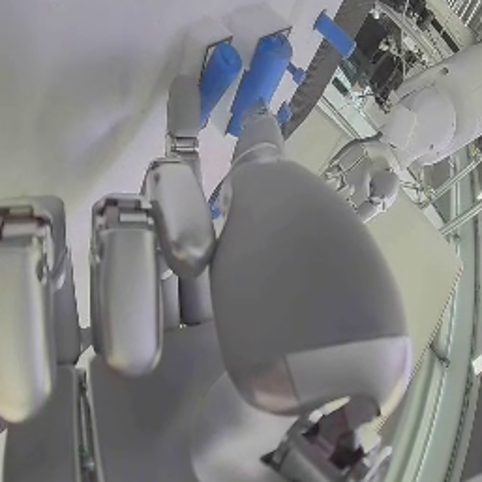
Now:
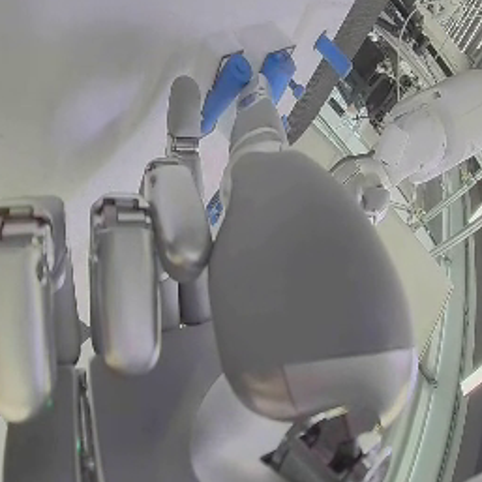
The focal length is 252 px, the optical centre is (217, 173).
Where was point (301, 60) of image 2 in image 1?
[299, 43]
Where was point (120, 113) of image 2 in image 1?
[98, 119]
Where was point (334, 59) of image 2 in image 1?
[336, 38]
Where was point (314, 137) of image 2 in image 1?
[318, 120]
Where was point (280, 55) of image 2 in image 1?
[275, 38]
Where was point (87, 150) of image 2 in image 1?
[65, 162]
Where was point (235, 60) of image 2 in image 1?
[222, 50]
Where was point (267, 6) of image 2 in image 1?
out of view
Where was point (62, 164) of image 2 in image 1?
[40, 179]
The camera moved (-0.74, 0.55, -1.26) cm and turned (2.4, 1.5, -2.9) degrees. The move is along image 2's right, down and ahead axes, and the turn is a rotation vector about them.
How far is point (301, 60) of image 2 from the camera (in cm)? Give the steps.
Same point in image 1: (299, 43)
Lens distortion: too large to triangulate
Estimated depth ≈ 25.3 cm
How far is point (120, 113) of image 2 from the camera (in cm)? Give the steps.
Same point in image 1: (98, 119)
Lens distortion: too large to triangulate
Estimated depth ≈ 11.4 cm
